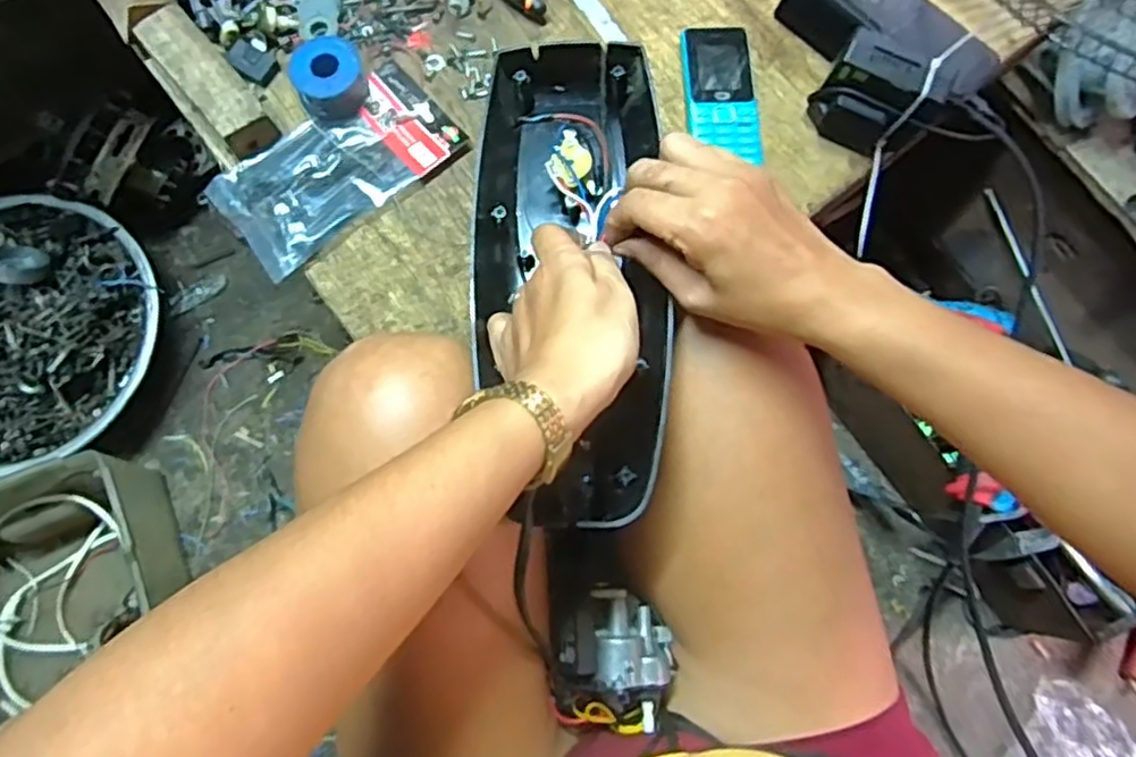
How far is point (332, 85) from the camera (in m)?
0.56
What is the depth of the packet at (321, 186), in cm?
57.0
